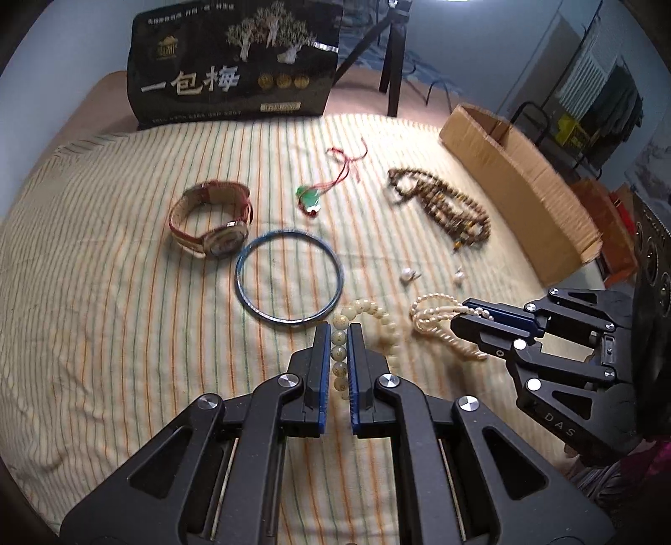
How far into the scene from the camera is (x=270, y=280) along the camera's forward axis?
6.35 inches

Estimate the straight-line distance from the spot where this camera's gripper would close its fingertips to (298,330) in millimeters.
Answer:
30

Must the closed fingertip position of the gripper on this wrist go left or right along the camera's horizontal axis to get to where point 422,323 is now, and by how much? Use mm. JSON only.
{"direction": "right", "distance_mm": 58}

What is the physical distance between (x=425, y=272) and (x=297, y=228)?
0.103 m

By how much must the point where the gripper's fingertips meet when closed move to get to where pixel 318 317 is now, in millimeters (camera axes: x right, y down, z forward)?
(-11, -3, 25)

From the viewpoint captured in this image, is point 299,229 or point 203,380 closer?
point 203,380

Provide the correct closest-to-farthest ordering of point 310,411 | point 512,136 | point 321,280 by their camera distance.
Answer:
point 310,411 < point 321,280 < point 512,136

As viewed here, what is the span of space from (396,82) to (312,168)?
8.65 inches

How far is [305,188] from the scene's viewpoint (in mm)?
205

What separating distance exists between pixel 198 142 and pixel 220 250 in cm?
13.9

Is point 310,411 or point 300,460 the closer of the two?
point 310,411

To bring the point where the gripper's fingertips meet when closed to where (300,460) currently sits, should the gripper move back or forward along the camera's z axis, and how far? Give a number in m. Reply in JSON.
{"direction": "back", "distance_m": 0.019}

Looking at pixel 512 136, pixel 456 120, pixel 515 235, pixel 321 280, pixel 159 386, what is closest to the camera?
pixel 159 386

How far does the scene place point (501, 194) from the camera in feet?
0.817

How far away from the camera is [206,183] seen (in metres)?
0.166

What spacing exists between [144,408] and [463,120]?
1.353 ft

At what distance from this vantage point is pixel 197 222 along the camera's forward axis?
0.552 ft

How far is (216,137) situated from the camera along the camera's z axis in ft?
0.714

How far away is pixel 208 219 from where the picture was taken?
172mm

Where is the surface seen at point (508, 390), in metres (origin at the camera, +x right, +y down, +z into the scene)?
(0.139, 0.101, 0.157)

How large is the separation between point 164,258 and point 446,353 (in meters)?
0.206

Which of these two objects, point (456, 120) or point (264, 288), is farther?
point (456, 120)

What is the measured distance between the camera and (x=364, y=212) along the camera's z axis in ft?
0.681

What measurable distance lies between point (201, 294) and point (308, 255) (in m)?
0.076

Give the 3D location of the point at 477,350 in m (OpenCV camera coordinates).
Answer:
(0.105, 0.063, 0.166)

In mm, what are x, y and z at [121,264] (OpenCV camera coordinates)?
(-151, -1, 136)

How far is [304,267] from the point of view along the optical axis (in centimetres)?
17.1
